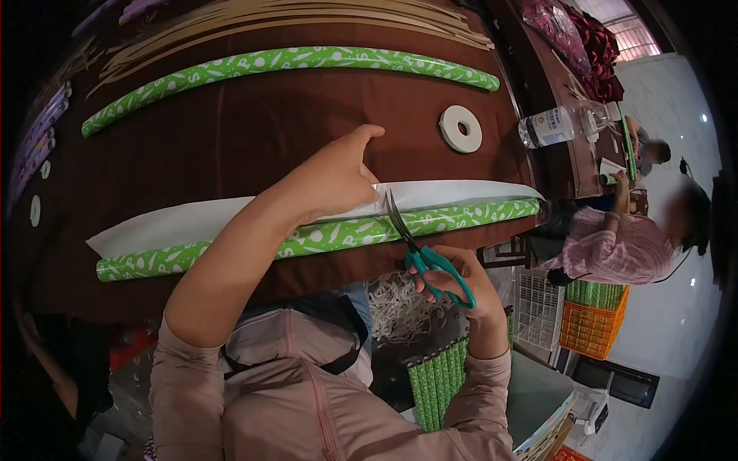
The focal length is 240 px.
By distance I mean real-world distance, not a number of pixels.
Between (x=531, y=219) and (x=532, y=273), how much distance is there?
4.147ft

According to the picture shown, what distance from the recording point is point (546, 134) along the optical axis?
0.306m

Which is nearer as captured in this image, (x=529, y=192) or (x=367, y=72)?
(x=367, y=72)

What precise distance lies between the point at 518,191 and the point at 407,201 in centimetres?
20.1

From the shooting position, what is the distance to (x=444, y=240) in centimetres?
32.0

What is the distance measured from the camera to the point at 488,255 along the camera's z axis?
1368mm

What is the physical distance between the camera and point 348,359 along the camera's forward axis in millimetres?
341

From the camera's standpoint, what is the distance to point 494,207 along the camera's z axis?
309 mm

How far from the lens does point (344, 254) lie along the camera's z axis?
267 millimetres

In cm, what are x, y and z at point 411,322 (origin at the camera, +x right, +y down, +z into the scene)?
(22.3, 47.8, 116.2)

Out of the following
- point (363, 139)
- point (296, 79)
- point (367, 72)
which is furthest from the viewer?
point (367, 72)

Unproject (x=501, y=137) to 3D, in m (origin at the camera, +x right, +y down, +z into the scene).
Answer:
(0.236, -0.166, 0.347)

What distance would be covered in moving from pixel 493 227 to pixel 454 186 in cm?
11.9

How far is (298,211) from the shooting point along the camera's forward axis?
165mm

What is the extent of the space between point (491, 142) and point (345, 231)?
29.0 centimetres

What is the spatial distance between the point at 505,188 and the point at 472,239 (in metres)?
0.095

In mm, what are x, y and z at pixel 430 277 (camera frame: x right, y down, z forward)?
(63, 47, 231)

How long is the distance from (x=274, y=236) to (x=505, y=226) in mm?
357

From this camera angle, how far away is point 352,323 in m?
0.419

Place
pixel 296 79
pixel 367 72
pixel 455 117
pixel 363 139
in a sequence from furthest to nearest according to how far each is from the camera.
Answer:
1. pixel 455 117
2. pixel 367 72
3. pixel 296 79
4. pixel 363 139

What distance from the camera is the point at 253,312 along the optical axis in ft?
1.254

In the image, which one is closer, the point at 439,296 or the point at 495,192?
the point at 439,296

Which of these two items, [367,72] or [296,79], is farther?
[367,72]
